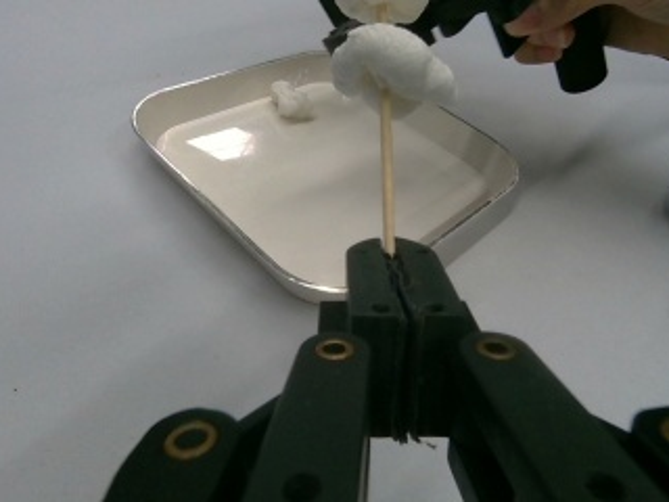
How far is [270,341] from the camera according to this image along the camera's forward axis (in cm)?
16.2

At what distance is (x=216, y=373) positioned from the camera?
0.151m

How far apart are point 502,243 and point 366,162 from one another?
81mm

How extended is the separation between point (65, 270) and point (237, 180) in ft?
0.267

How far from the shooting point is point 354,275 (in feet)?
0.310

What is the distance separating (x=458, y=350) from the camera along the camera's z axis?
0.232ft

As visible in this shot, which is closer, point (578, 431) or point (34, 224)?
point (578, 431)

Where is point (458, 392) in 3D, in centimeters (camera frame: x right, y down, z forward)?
(2.0, 2.3, 7.3)

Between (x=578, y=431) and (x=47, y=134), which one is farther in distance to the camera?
(x=47, y=134)

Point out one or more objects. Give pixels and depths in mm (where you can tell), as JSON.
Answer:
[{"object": "thin wooden skewer", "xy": [387, 170]}, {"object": "white marshmallow", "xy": [391, 63], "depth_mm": 133}, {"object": "tray", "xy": [314, 199], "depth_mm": 214}]

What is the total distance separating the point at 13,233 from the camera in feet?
0.578

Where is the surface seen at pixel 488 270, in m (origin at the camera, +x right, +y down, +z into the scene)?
(0.069, 0.009, 0.203)

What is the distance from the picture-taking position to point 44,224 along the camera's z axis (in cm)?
18.1

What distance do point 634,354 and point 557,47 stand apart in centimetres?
15.4

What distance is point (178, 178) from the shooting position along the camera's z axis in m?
0.191

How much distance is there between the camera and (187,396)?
144mm

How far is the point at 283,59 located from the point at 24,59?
14.7cm

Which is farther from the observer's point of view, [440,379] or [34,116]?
[34,116]
